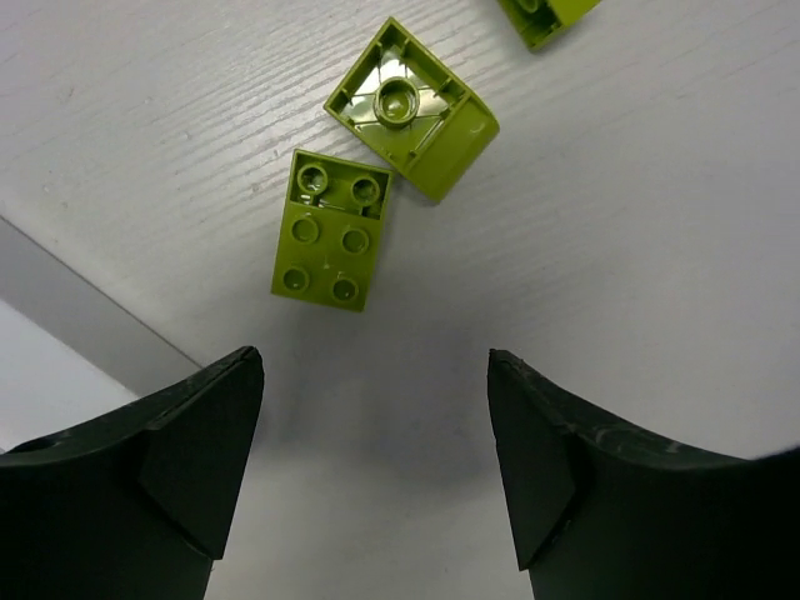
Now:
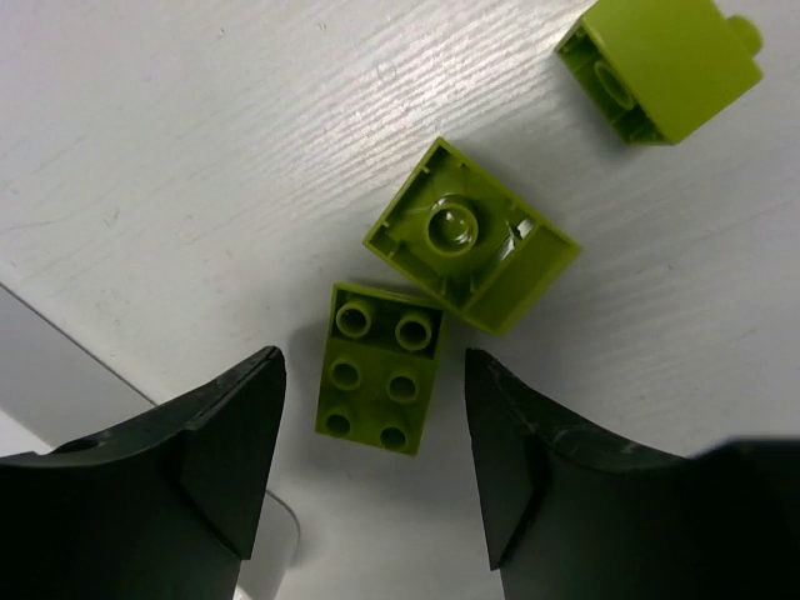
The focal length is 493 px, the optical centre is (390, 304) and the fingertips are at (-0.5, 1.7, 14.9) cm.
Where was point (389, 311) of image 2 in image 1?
[343, 172]
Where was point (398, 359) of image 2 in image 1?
[350, 217]
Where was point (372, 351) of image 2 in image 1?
[327, 211]
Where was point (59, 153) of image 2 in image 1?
[11, 24]
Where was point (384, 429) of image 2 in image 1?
[336, 282]
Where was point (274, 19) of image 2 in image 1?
out of view
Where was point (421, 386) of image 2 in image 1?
[370, 240]
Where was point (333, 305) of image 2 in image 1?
[293, 168]
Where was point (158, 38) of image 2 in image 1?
out of view
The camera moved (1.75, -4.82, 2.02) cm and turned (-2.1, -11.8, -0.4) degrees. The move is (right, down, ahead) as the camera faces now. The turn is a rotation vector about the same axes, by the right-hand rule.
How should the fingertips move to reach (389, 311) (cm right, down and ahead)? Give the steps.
In image 1: (343, 172)
Lens distortion: small
With the camera's turn undone = (343, 172) rotated by (2.1, 11.8, 0.4) degrees = (446, 152)
Parallax in y = 152 - 311 = -159 px
Pixels from centre = 152 - 304 = -152 px
Depth = (focal length * move down - pixels from centre * move ahead) / parallax = (493 * (-4.82) - (-152) * 2.02) / (-159) = (-2376.26 - (-307.04)) / (-159) = -2069.22 / (-159) = 13.0 cm
Right of the camera = (x - centre x) * depth / focal length = (389 - 390) * 13.0 / 493 = 0.0 cm
Down from the camera = (y - centre y) * depth / focal length = (311 - 304) * 13.0 / 493 = 0.2 cm
From the fingertips = (right, down, depth) - fingertips = (0.0, 0.2, 13.0) - (-0.5, 1.7, 14.9) = (0.5, -1.5, -1.9) cm
Between the fingers? no
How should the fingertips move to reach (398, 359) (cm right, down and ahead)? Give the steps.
In image 1: (350, 217)
Lens distortion: small
With the camera's turn undone = (350, 217) rotated by (2.1, 11.8, 0.4) degrees = (453, 198)
Parallax in y = 198 - 359 = -161 px
Pixels from centre = 198 - 304 = -106 px
Depth = (focal length * move down - pixels from centre * move ahead) / parallax = (493 * (-4.82) - (-106) * 2.02) / (-161) = (-2376.26 - (-214.12)) / (-161) = -2162.14 / (-161) = 13.4 cm
Right of the camera = (x - centre x) * depth / focal length = (398 - 390) * 13.4 / 493 = 0.2 cm
Down from the camera = (y - centre y) * depth / focal length = (359 - 304) * 13.4 / 493 = 1.5 cm
From the fingertips = (right, down, depth) - fingertips = (0.2, 1.5, 13.4) - (-0.5, 1.7, 14.9) = (0.7, -0.2, -1.5) cm
Between the fingers? maybe
